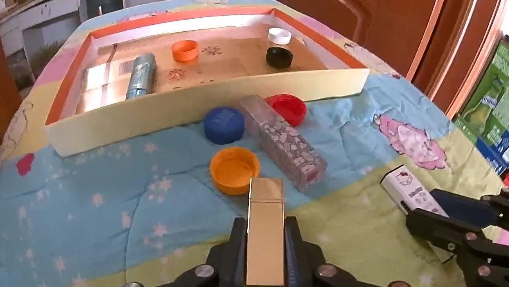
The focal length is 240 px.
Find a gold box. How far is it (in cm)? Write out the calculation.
Pixel: (266, 202)
Endpoints: (247, 231), (284, 232)
Size in pixels = √((284 - 247)² + (232 - 231)²) = 37 px
Actual size ≈ 1.7 cm
Depth = focal length · actual size / size in pixels = 240 · 1.7 / 37 = 11.0 cm
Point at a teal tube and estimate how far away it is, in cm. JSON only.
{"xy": [141, 80], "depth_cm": 18.7}
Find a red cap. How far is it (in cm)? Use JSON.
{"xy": [286, 109], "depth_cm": 19.8}
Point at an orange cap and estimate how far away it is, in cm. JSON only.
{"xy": [234, 170], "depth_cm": 14.9}
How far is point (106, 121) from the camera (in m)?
0.14
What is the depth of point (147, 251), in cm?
11.2
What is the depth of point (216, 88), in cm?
16.5
